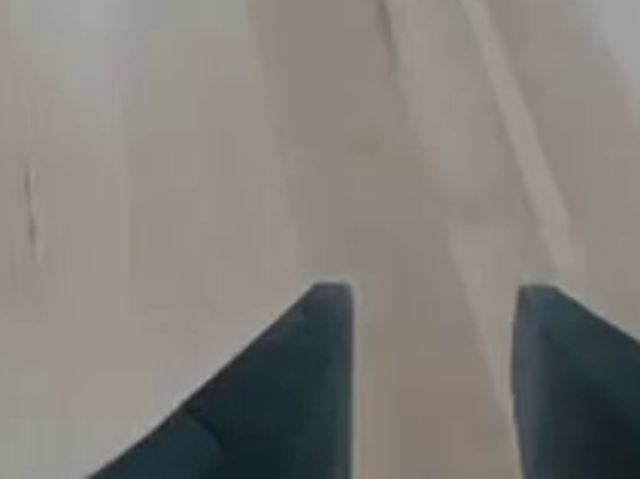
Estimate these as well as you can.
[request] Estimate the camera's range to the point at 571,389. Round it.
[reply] I'd estimate 9 centimetres.
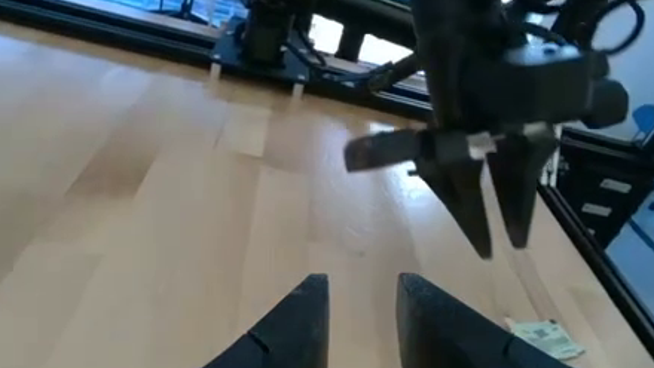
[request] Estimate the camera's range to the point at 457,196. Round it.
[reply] I'd estimate 32 centimetres.
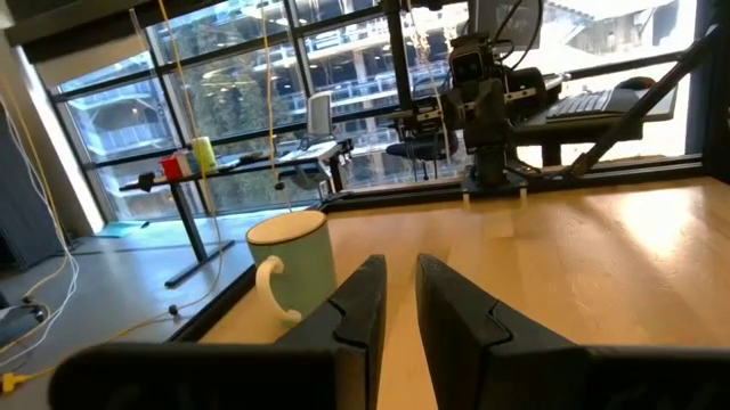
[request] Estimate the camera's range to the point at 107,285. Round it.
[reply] I'd estimate 300 centimetres.
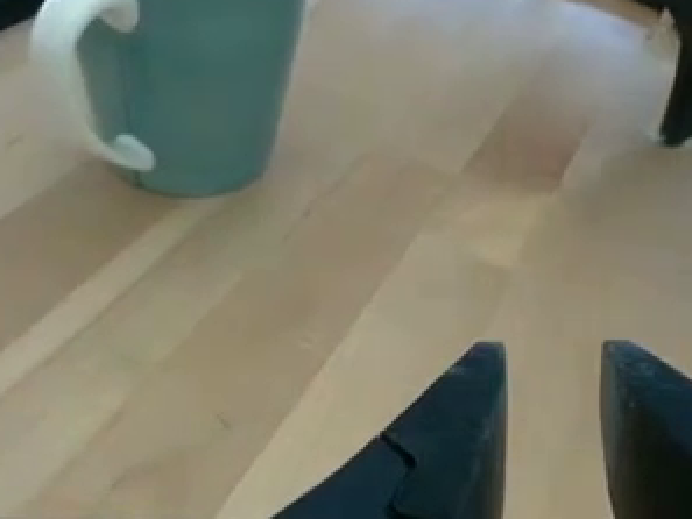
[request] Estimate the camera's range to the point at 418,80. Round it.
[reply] I'd estimate 44 centimetres.
